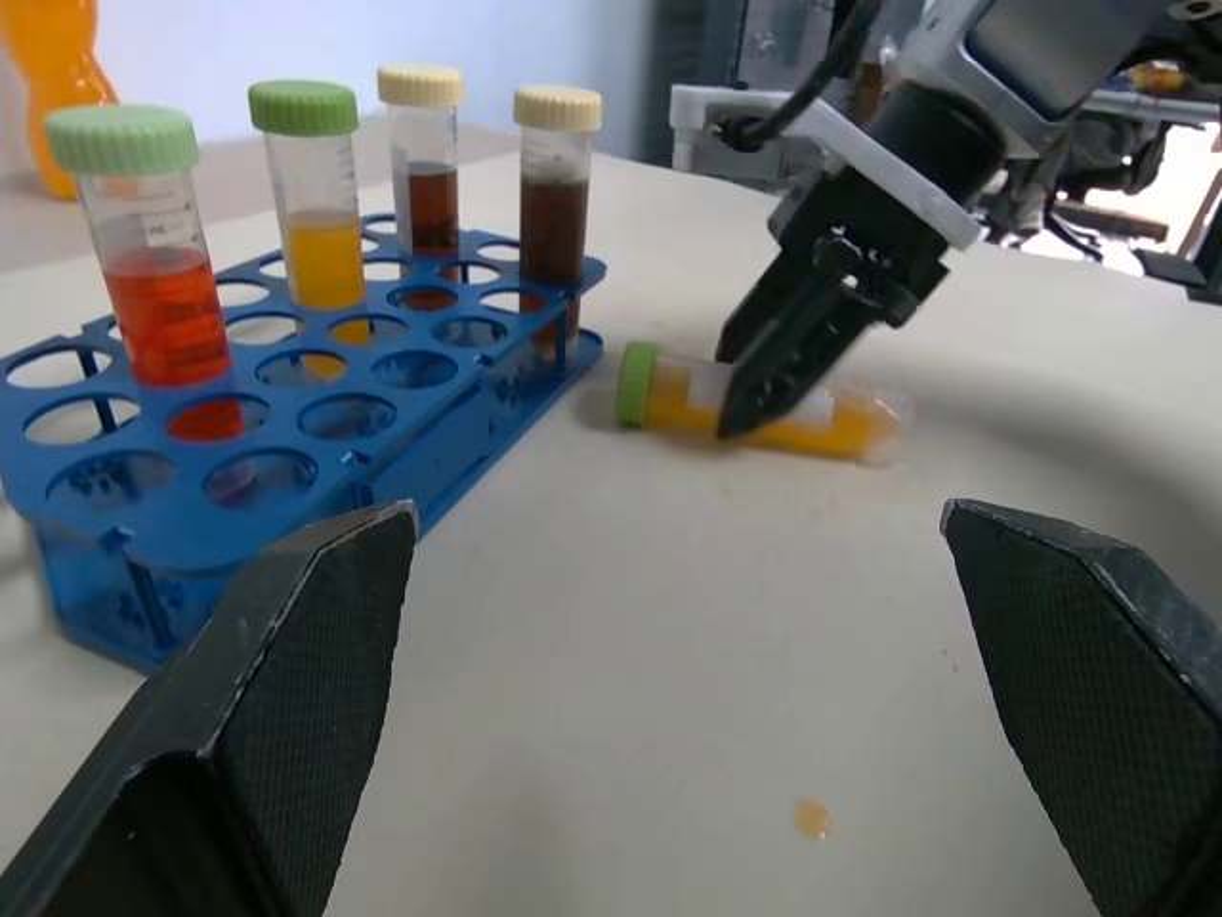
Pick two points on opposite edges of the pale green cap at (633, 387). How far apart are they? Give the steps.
Real size ≈ 3.4 cm
Edge pixels: (626, 425), (642, 343)
Size in the image = sqrt((642 - 626)^2 + (425 - 343)^2) = 84 px
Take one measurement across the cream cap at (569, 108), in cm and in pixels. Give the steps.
Real size ≈ 3.3 cm
Edge pixels: (514, 108), (600, 108)
Size in the image = 600 - 514 = 86 px
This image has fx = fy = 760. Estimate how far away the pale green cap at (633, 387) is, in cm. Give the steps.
Depth = focal length * real size / size in the image = 760 * 3.4 / 84 = 30.8 cm
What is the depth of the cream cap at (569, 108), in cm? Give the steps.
Depth = focal length * real size / size in the image = 760 * 3.3 / 86 = 29.2 cm
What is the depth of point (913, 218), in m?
0.250
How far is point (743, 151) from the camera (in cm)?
26.0
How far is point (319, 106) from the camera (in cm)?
23.9
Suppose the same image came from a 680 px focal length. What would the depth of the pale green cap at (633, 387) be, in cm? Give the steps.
Depth = focal length * real size / size in the image = 680 * 3.4 / 84 = 27.5 cm
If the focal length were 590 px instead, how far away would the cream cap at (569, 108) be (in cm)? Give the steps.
Depth = focal length * real size / size in the image = 590 * 3.3 / 86 = 22.6 cm
